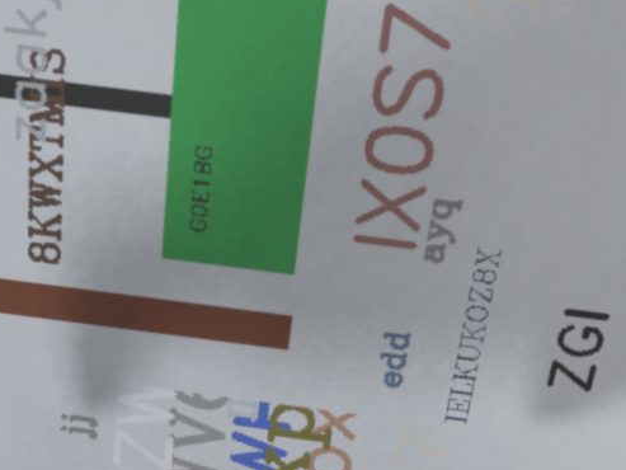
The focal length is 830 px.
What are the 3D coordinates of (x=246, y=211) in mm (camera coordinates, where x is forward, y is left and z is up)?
(160, 13, 5)

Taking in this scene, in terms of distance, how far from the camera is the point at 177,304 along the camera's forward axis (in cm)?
16.7

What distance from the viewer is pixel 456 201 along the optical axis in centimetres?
15.8

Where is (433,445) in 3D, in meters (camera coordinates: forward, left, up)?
(0.174, -0.025, -0.044)

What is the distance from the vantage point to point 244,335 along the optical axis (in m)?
0.168

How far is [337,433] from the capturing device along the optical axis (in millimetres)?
174

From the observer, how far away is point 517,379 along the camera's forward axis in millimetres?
168

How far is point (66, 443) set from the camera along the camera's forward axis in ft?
0.581

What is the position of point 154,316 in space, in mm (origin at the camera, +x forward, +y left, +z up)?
(168, 32, -17)

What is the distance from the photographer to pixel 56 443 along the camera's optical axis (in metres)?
0.177

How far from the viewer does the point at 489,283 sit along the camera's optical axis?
16.3cm

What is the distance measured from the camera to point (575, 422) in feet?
0.560
